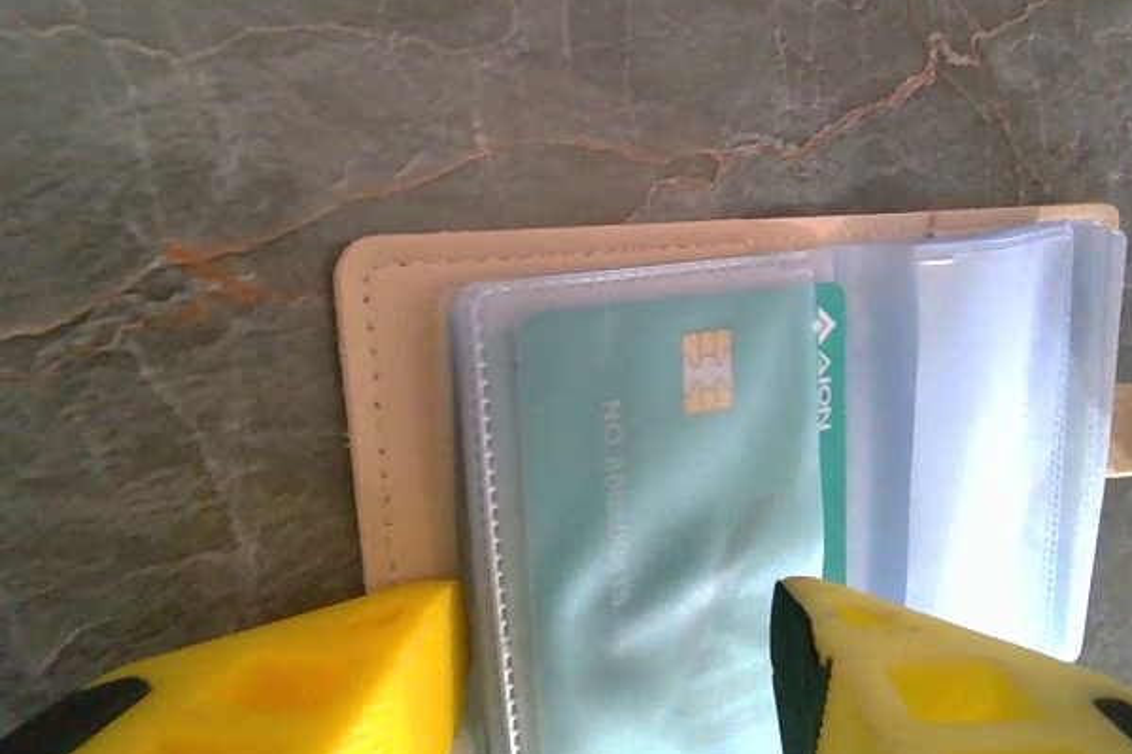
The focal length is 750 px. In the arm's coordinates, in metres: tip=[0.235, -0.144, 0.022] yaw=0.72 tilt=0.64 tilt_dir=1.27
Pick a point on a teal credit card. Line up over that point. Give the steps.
Teal credit card: pixel (669, 409)
Spot straight below the gripper: (597, 612)
Error right in the picture ≈ 0.012 m
Error up in the picture ≈ 0.026 m
Picture right, in the arm's axes = (cos(yaw), sin(yaw)) = (cos(0.72), sin(0.72)) = (0.752, 0.659)
Picture up, in the arm's axes = (-sin(yaw), cos(yaw)) = (-0.659, 0.752)
Move = error right * picture right + error up * picture up = 0.012 * (0.752, 0.659) + 0.026 * (-0.659, 0.752) = (-0.008, 0.027) m
Target = tip + move = (0.235, -0.144) + (-0.008, 0.027) = (0.227, -0.117) m
Length of the move = sqrt((-0.008)^2 + 0.027^2) = 0.028 m
Lined up already (within 0.02 m)? 0.028 >= 0.02, so no
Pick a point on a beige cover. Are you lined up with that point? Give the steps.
Beige cover: pixel (397, 280)
Spot straight below the gripper: (597, 612)
Error right in the picture ≈ -0.021 m
Error up in the picture ≈ 0.043 m
Picture right, in the arm's axes = (cos(yaw), sin(yaw)) = (cos(0.72), sin(0.72)) = (0.752, 0.659)
Picture up, in the arm's axes = (-sin(yaw), cos(yaw)) = (-0.659, 0.752)
Move = error right * picture right + error up * picture up = -0.021 * (0.752, 0.659) + 0.043 * (-0.659, 0.752) = (-0.044, 0.018) m
Target = tip + move = (0.235, -0.144) + (-0.044, 0.018) = (0.191, -0.126) m
Length of the move = sqrt((-0.044)^2 + 0.018^2) = 0.048 m
Lined up (within 0.02 m)? 0.048 >= 0.02, so no
